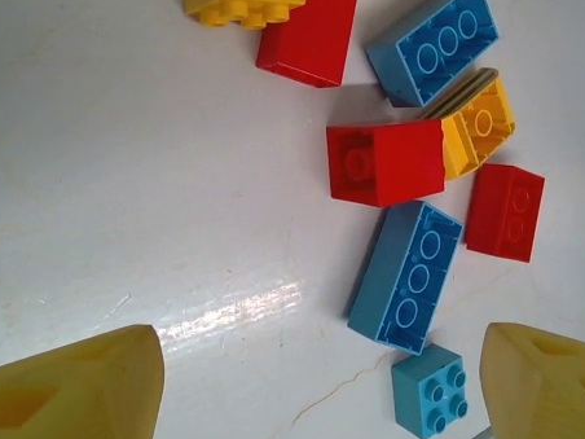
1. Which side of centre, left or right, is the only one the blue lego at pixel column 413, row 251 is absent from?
Left
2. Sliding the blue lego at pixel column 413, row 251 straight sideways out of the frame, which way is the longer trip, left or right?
Left
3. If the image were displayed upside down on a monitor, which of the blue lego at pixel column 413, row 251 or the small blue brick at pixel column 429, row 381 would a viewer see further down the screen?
The blue lego
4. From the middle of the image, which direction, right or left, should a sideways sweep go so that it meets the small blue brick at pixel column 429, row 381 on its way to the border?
Right
